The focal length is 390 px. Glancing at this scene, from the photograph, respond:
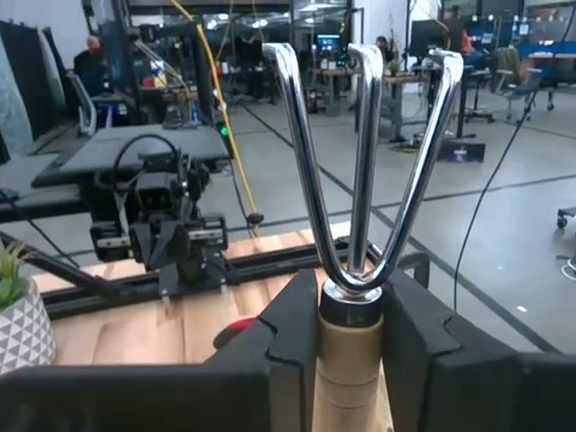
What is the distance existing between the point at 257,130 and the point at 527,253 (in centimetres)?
467.7

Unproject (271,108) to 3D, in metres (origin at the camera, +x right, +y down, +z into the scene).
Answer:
(-0.306, -2.107, 7.651)

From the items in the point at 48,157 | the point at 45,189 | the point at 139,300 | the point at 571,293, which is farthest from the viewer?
the point at 571,293

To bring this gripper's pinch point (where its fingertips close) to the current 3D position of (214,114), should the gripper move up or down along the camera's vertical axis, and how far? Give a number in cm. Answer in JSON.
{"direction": "up", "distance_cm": 42.5}

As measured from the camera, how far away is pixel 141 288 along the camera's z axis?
28.93 inches

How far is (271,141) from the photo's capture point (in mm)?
5721

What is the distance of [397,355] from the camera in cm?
7.9

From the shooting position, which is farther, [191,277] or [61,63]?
[61,63]

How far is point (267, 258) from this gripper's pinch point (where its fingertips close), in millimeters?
727

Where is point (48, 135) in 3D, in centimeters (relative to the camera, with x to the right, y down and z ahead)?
(-336.1, -114.0, 558.7)

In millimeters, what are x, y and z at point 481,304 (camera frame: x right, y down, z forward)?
(1034, 470, 2008)

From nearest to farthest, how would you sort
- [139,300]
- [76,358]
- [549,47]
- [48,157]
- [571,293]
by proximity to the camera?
1. [76,358]
2. [139,300]
3. [48,157]
4. [571,293]
5. [549,47]

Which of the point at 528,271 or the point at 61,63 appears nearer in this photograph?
the point at 528,271

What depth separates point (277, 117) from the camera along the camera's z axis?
708.7 cm

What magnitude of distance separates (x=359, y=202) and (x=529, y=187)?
407.3cm

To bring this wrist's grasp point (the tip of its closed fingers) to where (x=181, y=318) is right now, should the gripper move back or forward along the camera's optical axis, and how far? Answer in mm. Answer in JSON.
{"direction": "forward", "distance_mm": 571}

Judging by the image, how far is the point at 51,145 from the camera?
5.178 metres

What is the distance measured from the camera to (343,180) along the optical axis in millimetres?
3967

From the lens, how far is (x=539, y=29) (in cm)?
595.0

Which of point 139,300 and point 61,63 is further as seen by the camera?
point 61,63

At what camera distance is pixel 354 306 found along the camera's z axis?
0.088 meters

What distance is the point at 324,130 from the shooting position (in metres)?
6.017

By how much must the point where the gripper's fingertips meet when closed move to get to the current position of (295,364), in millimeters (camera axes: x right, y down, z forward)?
(-14, 3, -50)

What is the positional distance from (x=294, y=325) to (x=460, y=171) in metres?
4.398

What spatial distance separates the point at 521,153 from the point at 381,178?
192.7 cm

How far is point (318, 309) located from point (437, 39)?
5.093 meters

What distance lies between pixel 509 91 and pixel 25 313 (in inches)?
279.35
